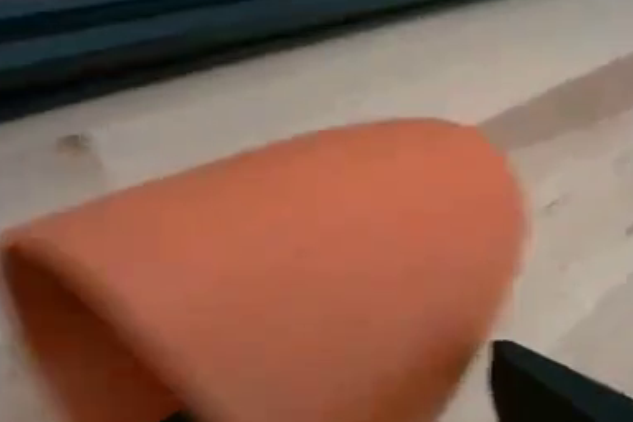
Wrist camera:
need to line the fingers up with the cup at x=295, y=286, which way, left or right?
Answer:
Left.
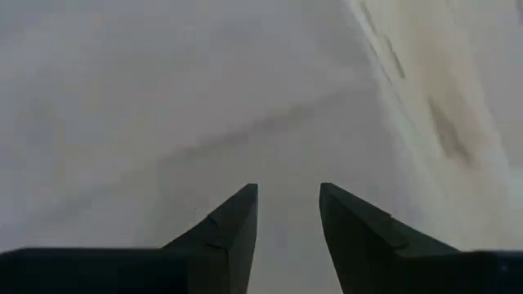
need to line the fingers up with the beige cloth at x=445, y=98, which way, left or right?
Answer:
Right.
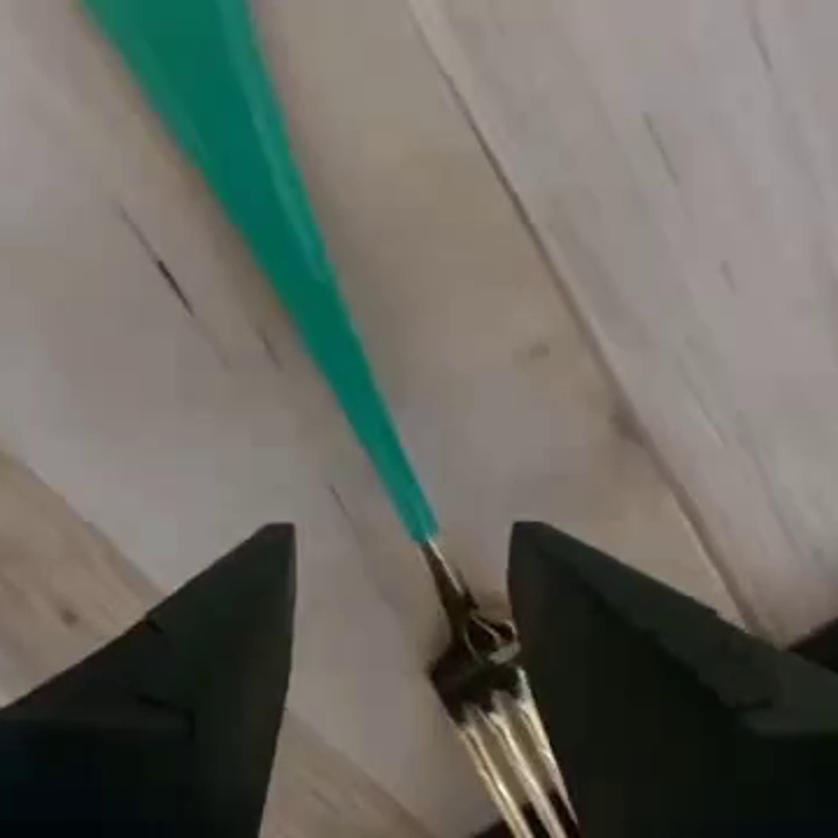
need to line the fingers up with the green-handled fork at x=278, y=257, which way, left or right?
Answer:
Left.
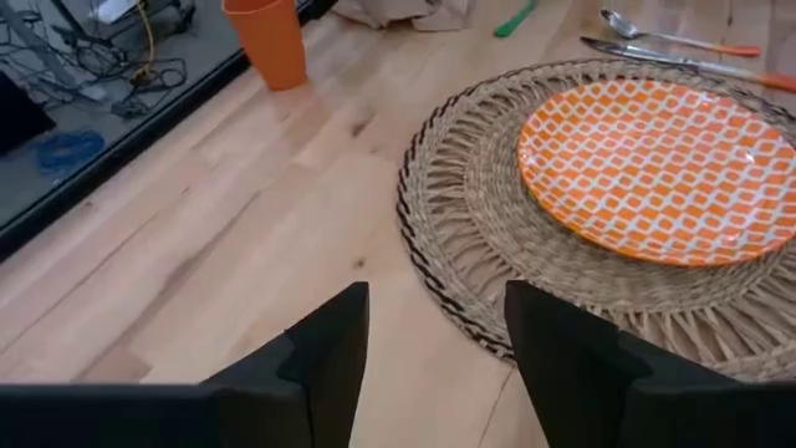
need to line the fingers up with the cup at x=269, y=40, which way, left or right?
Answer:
Left.
